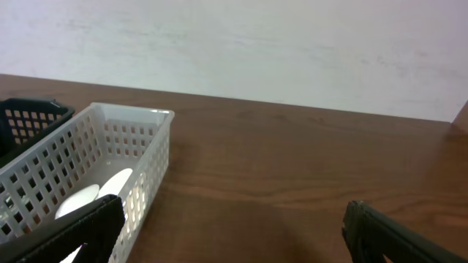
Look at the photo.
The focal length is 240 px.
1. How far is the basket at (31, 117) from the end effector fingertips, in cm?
37.6
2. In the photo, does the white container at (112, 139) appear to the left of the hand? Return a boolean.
True
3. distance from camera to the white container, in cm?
35.5
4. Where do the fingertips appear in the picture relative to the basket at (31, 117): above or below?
Below
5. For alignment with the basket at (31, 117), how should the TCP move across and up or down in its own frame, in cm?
left 28.6; down 5.1
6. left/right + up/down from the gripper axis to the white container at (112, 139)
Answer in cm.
left 18.0; down 8.8
